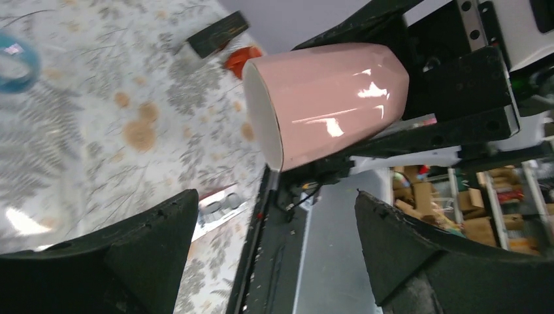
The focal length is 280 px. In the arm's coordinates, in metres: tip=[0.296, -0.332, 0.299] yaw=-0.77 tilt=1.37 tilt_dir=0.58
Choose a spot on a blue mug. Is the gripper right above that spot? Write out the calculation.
Blue mug: at (17, 52)
Going straight down, the gripper lands at: (101, 241)
Offset right in the image ≈ -0.131 m
Offset up in the image ≈ 0.194 m
Image right, in the arm's axes = (cos(yaw), sin(yaw)) = (cos(-0.77), sin(-0.77)) = (0.718, -0.696)
Image up, in the arm's axes = (-sin(yaw), cos(yaw)) = (0.696, 0.718)
Move = offset right × image right + offset up × image up = -0.131 × (0.718, -0.696) + 0.194 × (0.696, 0.718) = (0.041, 0.230) m
New position = tip + move = (0.296, -0.332) + (0.041, 0.230) = (0.337, -0.102) m
Length of the move = √(0.041² + 0.230²) = 0.234 m
Lined up (within 0.02 m)? 0.234 ≥ 0.02, so no
